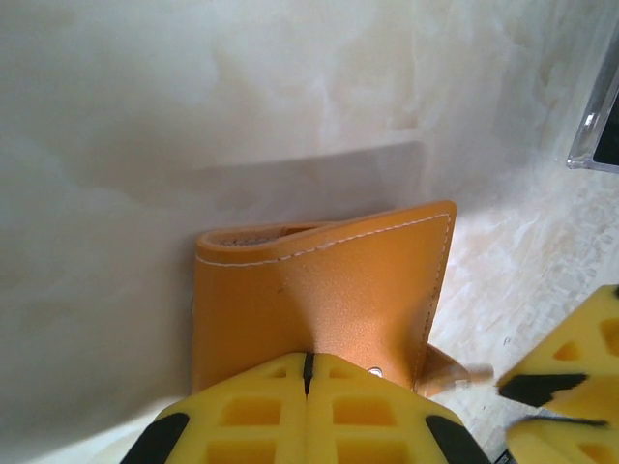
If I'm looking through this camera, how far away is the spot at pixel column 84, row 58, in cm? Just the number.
5.4
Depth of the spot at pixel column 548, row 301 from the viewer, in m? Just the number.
0.302
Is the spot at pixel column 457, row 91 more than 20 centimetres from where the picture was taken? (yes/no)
No
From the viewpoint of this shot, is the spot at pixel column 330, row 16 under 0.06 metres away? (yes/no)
No
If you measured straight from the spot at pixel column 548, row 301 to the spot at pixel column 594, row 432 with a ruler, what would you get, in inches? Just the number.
10.0
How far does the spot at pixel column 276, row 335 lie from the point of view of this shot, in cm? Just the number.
8.2
